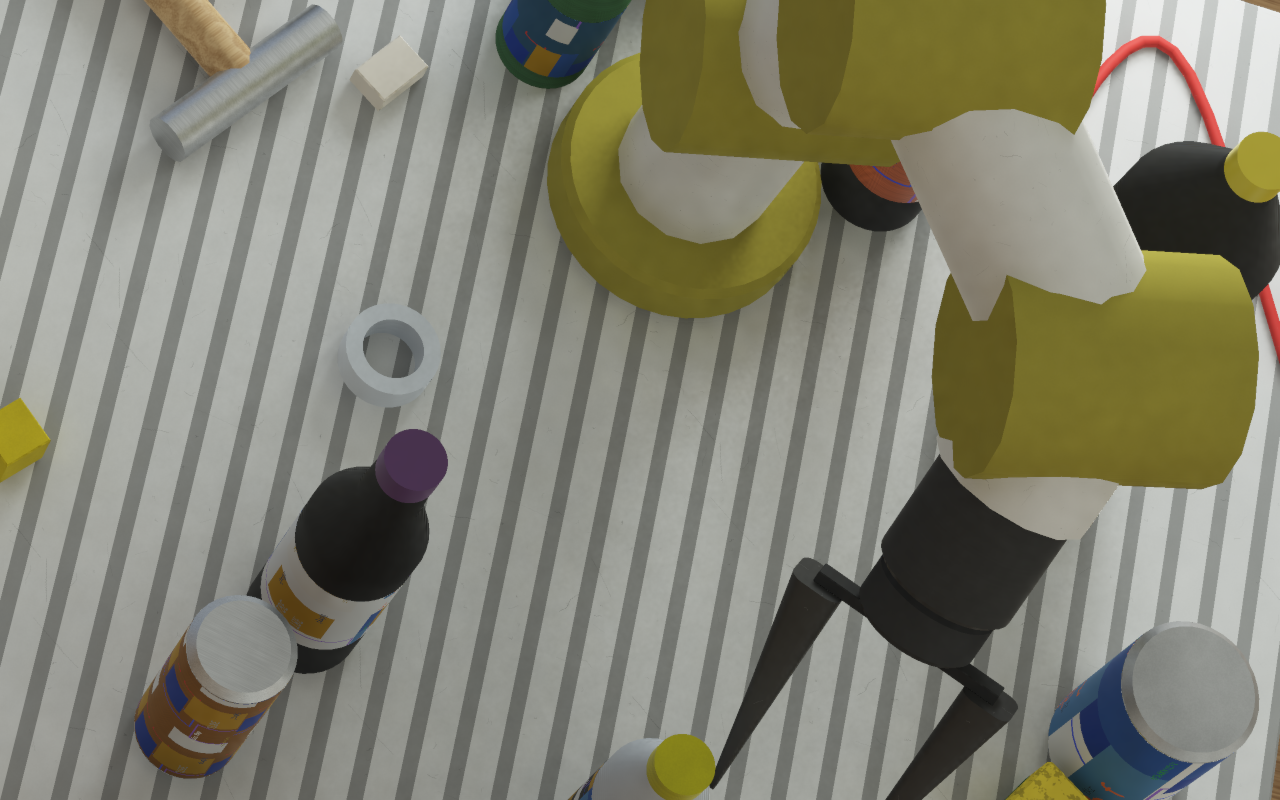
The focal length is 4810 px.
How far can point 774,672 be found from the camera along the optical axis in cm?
229.4

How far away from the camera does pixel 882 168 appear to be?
8.220ft

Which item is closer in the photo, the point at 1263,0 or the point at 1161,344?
the point at 1161,344

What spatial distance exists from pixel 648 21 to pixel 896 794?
40.7cm

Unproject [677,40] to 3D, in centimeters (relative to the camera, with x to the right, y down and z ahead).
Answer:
(1.8, -17.5, 234.7)

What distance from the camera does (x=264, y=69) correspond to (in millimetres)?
2466

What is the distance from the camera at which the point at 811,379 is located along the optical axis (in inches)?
99.39

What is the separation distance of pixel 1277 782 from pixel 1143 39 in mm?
877

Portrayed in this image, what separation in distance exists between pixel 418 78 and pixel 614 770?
16.74 inches

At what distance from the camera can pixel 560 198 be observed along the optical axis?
8.188 feet

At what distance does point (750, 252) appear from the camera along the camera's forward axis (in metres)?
2.501

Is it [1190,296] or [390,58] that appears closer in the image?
[1190,296]

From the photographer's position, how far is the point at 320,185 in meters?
2.482

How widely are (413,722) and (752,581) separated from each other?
20.0 centimetres

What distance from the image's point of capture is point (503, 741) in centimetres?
240.3

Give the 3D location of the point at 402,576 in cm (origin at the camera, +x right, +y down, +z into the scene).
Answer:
(-11.2, 8.3, 226.7)

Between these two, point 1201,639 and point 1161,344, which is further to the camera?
point 1201,639
